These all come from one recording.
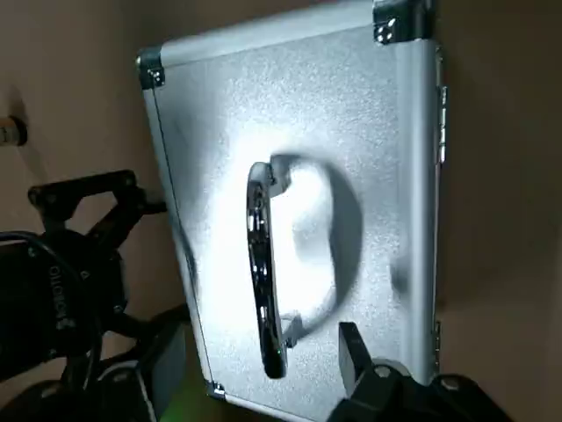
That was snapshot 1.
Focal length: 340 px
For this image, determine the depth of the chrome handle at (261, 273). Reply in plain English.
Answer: 14.9cm from the camera.
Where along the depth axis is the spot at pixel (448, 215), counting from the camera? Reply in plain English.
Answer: About 29.5cm from the camera.
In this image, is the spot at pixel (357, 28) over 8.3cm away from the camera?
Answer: yes
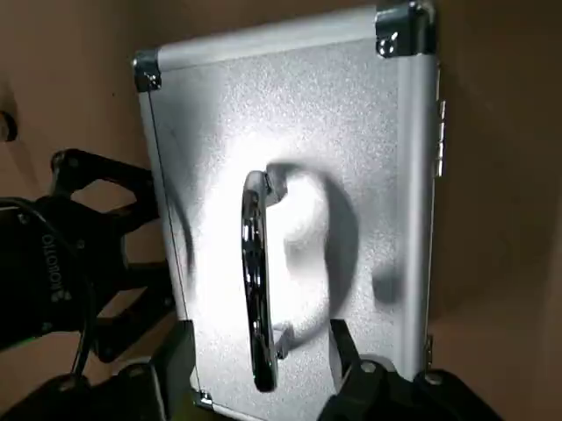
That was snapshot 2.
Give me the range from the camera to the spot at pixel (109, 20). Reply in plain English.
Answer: That's 38.0cm.
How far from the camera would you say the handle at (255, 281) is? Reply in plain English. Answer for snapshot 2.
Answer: The camera is 14.5cm from the handle at (255, 281).
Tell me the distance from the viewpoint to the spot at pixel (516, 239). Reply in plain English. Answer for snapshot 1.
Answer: 27.8cm or so.
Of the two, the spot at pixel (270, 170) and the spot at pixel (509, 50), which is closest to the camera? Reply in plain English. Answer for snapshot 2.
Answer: The spot at pixel (270, 170) is in front.
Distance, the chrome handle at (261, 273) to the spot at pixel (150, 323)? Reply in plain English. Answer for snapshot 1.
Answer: roughly 17.9cm
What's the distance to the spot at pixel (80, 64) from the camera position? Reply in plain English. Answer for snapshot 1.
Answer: About 42.4cm from the camera.
